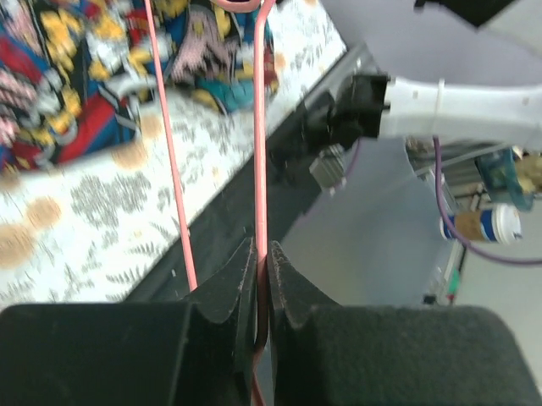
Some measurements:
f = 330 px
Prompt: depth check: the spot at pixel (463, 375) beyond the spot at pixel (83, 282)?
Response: no

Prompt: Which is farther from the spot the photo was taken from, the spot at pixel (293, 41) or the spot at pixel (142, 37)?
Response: the spot at pixel (293, 41)

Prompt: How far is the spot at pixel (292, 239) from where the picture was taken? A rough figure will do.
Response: approx. 51 cm

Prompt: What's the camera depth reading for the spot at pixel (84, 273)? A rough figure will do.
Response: approx. 33 cm

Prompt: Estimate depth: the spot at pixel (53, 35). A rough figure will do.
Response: approx. 32 cm

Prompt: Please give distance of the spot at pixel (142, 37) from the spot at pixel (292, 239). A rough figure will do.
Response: approx. 33 cm

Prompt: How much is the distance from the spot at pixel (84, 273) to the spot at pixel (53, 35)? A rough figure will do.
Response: approx. 23 cm

